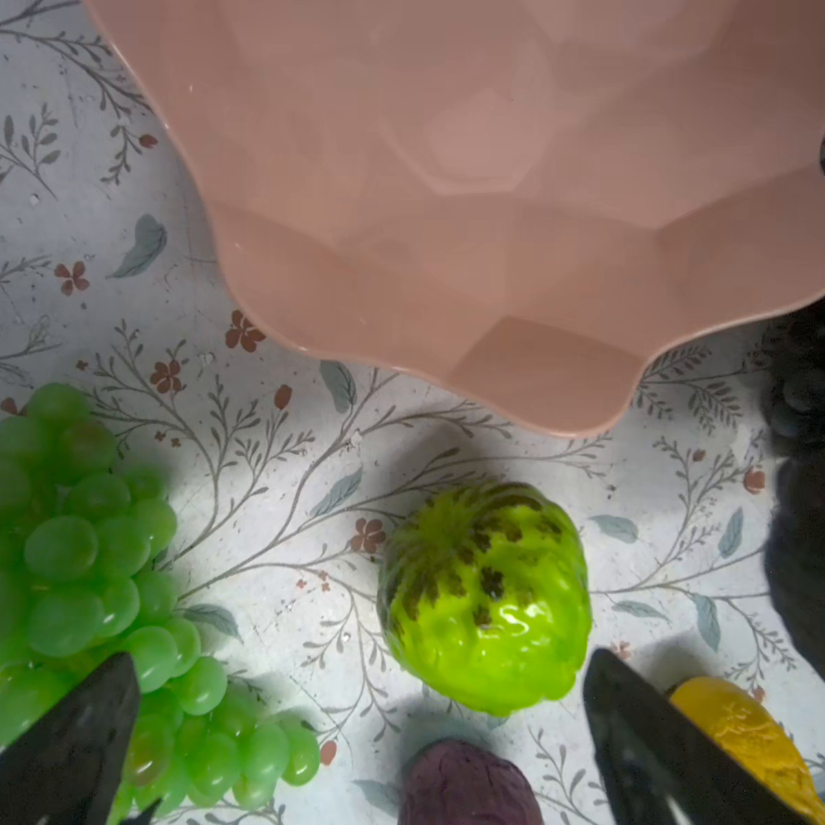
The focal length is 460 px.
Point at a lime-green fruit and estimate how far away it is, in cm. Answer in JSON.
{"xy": [482, 599], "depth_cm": 13.8}
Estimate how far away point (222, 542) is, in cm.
19.4
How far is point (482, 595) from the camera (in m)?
0.138
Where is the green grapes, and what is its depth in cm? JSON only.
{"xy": [55, 558], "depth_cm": 12.7}
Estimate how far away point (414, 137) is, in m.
0.181
